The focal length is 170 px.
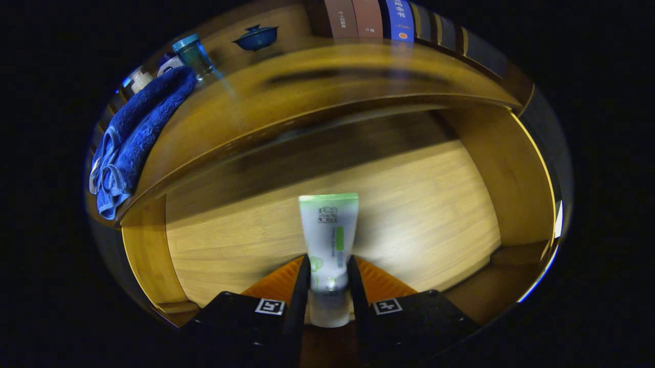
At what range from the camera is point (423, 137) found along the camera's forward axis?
0.559 ft

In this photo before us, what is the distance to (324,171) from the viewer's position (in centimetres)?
16.9

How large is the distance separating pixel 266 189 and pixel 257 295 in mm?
126

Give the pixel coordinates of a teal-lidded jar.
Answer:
[194,53]

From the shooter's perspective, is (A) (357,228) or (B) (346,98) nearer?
(B) (346,98)

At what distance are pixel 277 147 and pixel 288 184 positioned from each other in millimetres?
58

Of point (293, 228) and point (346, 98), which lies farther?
point (293, 228)

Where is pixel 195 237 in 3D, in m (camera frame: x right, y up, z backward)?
(-0.181, -0.072, -0.160)

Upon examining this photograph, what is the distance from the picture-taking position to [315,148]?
18.0 cm

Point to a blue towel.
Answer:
(135,135)

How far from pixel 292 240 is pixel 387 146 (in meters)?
0.15

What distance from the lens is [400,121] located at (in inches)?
7.09

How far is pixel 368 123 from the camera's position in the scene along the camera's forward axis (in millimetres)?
183

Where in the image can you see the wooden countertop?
(317, 87)

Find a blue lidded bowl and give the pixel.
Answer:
(256, 37)

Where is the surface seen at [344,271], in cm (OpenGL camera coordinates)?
(1.1, -7.5, -12.2)

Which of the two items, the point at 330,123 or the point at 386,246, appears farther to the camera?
the point at 386,246

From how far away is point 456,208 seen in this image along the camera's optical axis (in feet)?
0.46

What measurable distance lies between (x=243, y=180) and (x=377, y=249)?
168 mm

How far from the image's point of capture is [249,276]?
0.14 metres

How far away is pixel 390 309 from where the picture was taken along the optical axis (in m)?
0.05

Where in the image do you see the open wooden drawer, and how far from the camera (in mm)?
(435, 204), 145 mm
